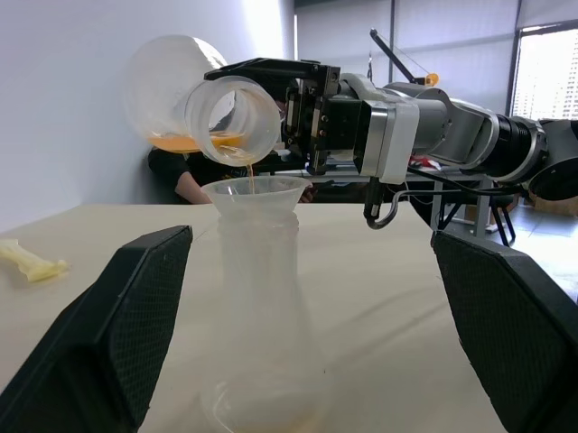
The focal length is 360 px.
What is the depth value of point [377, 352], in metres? 0.283 metres
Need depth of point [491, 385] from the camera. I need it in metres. 0.072 metres
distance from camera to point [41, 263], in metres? 0.469 metres
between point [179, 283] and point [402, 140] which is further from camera Point [402, 140]
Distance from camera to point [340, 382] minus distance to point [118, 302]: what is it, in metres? 0.186 metres
